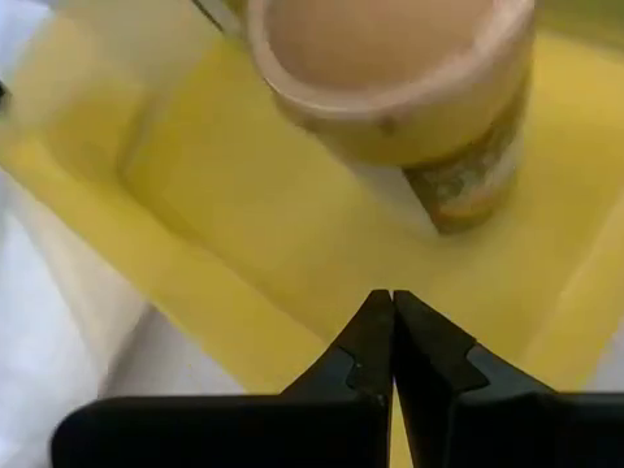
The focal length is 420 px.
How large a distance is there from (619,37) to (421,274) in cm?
12.9

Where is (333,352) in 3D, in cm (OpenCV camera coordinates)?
(0.4, 2.0, 7.1)

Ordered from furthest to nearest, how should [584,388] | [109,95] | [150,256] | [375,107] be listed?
[109,95] → [150,256] → [584,388] → [375,107]

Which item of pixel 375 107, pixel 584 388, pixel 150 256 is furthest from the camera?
pixel 150 256

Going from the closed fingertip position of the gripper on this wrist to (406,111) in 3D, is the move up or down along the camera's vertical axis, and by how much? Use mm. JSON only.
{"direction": "up", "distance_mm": 41}

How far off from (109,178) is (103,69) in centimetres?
5.8

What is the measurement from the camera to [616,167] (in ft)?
0.51

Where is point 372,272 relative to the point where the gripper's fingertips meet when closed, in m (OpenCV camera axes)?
(0.005, -0.002, 0.080)

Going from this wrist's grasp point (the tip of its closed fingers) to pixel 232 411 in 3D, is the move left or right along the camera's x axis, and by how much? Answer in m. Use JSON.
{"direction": "left", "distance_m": 0.029}

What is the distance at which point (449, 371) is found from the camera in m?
0.06

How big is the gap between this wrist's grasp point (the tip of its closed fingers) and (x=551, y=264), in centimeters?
8.8

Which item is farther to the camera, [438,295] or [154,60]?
[154,60]

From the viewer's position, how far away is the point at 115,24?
0.722 feet

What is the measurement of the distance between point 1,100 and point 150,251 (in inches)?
3.22

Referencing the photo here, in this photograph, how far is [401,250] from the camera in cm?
18.4

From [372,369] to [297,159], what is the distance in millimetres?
165

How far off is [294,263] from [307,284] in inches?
0.49

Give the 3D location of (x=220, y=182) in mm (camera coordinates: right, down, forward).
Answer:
(-48, -28, 235)

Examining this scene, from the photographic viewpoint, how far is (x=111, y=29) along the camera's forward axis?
22.0cm

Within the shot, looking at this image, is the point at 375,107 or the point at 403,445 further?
the point at 403,445

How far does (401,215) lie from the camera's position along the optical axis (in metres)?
0.19

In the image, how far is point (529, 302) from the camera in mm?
157

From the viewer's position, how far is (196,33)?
0.813ft

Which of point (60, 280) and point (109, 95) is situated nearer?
point (60, 280)

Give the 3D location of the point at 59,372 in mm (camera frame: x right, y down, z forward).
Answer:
(-109, 60, 195)

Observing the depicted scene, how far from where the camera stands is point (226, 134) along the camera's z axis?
0.24 m

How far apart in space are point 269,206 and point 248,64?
89 millimetres
